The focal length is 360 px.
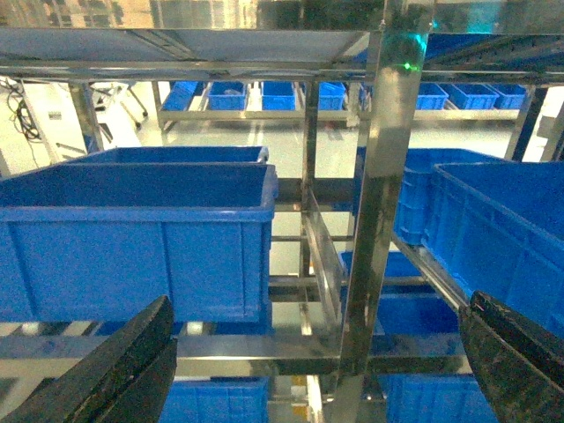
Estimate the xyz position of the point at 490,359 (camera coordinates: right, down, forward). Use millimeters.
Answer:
(50, 35, 88)

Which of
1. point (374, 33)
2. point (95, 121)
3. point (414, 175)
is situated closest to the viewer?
point (374, 33)

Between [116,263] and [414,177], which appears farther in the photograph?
[414,177]

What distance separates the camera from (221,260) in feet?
1.517

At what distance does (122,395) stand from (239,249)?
1.239 ft

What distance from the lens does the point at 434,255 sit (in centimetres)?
67.3

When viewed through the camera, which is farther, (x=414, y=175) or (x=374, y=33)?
(x=414, y=175)

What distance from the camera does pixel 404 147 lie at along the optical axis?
30.6 centimetres

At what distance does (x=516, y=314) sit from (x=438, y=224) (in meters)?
0.620

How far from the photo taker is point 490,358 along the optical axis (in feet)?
0.289

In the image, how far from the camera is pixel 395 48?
0.882ft

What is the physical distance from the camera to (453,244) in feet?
2.003

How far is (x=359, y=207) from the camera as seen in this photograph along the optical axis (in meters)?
0.338

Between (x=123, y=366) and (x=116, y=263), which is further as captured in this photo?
(x=116, y=263)

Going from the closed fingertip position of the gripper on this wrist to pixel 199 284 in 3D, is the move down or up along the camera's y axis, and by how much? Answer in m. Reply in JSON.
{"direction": "down", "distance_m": 0.063}

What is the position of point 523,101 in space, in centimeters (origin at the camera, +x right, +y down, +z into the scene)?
(69.0, -35.1, 104.5)

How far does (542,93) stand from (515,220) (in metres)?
0.779

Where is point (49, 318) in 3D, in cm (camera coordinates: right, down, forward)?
(-33.4, 13.7, 49.5)

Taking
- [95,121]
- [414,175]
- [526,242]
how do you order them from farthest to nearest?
1. [95,121]
2. [414,175]
3. [526,242]

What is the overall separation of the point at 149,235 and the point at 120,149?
0.738 m

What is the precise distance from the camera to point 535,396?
0.075 meters

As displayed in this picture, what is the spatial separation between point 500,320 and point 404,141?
24.3 centimetres

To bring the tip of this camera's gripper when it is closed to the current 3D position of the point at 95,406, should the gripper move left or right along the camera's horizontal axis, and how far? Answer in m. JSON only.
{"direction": "left", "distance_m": 0.046}

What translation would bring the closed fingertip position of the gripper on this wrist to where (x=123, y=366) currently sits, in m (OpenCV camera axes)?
(-0.044, 0.009, -0.024)

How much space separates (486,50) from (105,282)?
0.603 m

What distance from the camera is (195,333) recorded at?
50.2cm

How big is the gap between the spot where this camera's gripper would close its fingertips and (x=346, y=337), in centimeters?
34.9
